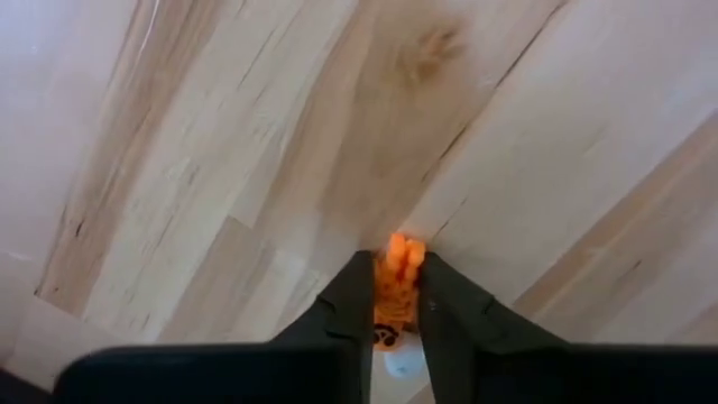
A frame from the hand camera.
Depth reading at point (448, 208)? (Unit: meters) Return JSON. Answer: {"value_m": 0.10}
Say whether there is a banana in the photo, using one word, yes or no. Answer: No
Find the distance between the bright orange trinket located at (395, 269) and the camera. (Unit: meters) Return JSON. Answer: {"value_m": 0.10}
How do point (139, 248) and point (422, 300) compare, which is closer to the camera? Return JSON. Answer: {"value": "point (422, 300)"}
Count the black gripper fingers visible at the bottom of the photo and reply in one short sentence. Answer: There are two black gripper fingers.
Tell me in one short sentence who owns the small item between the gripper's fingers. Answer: I can't tell from the photo who owns it.
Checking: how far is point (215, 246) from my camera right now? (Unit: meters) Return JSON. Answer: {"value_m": 0.11}
